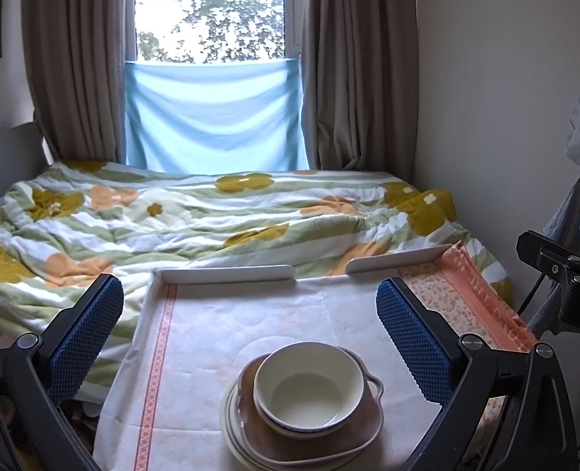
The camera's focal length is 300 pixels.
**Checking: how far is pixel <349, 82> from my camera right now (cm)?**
142.3 cm

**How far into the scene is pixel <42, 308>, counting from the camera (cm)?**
54.4 cm

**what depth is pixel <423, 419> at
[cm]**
34.7 cm

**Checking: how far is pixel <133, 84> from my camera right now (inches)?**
53.7 in

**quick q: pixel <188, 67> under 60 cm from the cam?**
No

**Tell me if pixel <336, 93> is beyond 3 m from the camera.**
No

